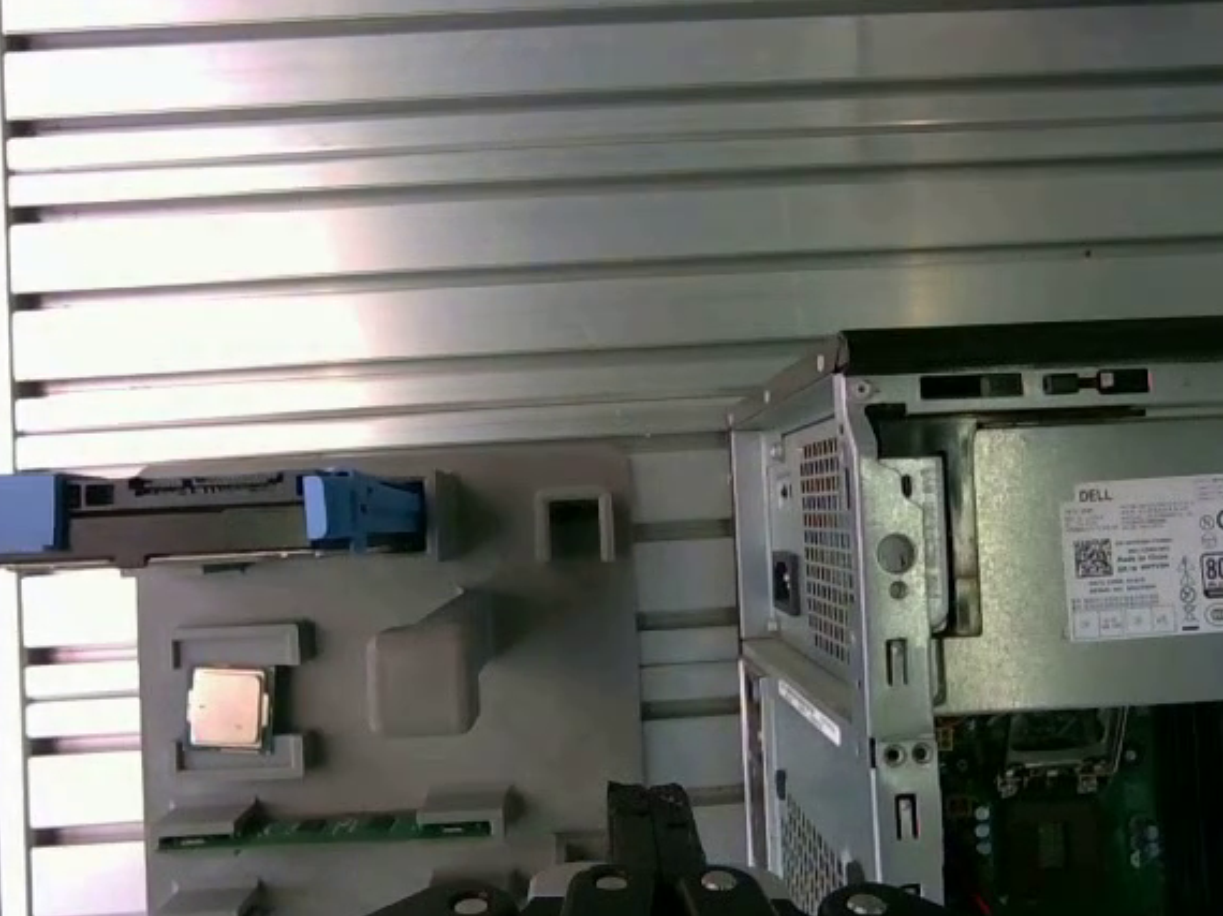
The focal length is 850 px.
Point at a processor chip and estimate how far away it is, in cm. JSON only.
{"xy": [228, 700], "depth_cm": 35.4}
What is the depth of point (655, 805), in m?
0.151
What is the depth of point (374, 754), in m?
0.369
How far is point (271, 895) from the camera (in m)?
0.365
